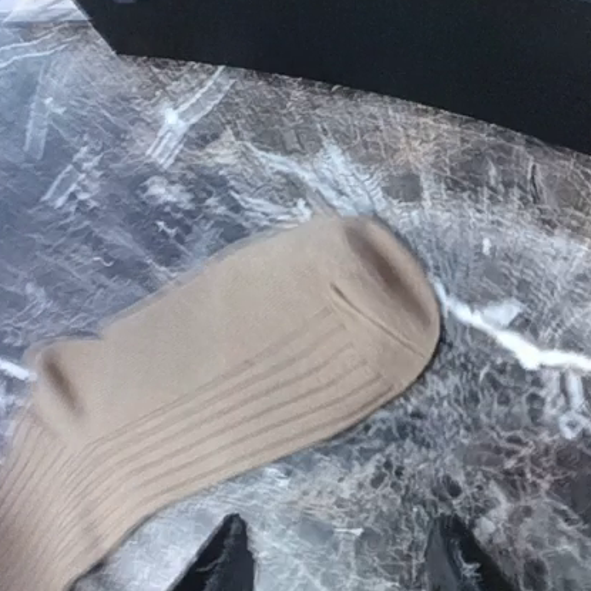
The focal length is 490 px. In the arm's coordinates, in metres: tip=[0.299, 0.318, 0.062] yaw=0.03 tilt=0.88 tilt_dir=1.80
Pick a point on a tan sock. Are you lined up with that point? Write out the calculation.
Tan sock: pixel (302, 328)
Where the gripper would land if lowered vertically: (380, 522)
Error right in the image: about -0.025 m
Error up in the image: about 0.065 m
Image right, in the arm's axes = (cos(yaw), sin(yaw)) = (cos(0.03), sin(0.03)) = (1.000, 0.030)
Image up, in the arm's axes = (-sin(yaw), cos(yaw)) = (-0.030, 1.000)
Move = error right * image right + error up * image up = -0.025 * (1.000, 0.030) + 0.065 * (-0.030, 1.000) = (-0.027, 0.064) m
Target = tip + move = (0.299, 0.318) + (-0.027, 0.064) = (0.272, 0.382) m
Distance to move = sqrt((-0.027)^2 + 0.064^2) = 0.069 m
Lined up (within 0.02 m)? 0.069 >= 0.02, so no
